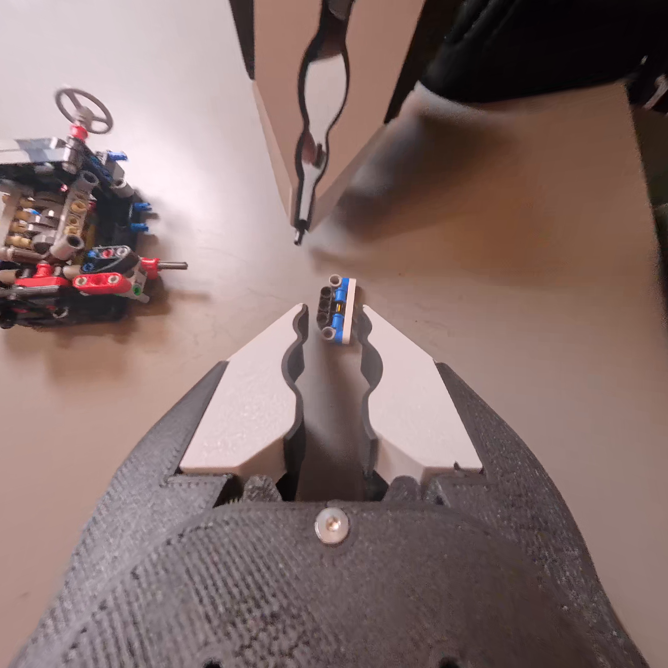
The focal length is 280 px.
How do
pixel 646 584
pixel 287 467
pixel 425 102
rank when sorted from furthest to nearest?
pixel 425 102 → pixel 646 584 → pixel 287 467

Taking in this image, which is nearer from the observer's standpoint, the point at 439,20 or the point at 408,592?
the point at 408,592

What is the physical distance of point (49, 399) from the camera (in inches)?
5.88

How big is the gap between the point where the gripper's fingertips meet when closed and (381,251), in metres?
0.054

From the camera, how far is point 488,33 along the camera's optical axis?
7.86 inches

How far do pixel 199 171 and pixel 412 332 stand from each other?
181 mm

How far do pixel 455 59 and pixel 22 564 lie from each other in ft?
1.261

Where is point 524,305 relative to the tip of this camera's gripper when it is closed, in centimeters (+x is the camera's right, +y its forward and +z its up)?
(11.3, 1.3, 0.3)

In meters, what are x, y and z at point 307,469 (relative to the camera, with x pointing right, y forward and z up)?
(-0.014, 0.140, -0.068)

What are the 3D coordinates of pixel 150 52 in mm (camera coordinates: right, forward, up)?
(-149, 227, 228)

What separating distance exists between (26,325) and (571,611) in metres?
0.239

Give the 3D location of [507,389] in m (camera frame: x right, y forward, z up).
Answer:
(0.094, 0.152, -0.030)

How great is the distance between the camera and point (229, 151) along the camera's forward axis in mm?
199

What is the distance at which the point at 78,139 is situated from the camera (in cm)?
14.0

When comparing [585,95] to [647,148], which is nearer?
[585,95]

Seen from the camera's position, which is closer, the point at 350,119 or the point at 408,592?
the point at 408,592

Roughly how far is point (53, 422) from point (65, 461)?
0.070ft

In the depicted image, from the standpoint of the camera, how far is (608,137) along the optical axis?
0.661ft

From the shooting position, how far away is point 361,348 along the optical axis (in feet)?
0.521

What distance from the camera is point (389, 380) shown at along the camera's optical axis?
0.088m

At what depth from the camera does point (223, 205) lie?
0.186 meters

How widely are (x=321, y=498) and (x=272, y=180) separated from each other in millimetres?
196

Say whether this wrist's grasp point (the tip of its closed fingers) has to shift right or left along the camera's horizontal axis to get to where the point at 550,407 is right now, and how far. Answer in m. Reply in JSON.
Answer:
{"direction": "right", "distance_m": 0.115}

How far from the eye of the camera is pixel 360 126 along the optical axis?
126 mm

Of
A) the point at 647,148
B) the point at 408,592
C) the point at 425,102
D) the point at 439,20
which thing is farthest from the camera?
the point at 647,148

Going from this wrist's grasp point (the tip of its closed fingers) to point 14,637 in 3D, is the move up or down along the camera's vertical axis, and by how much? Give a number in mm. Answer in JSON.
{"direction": "down", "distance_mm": 145}

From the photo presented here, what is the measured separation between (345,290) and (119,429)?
141 mm
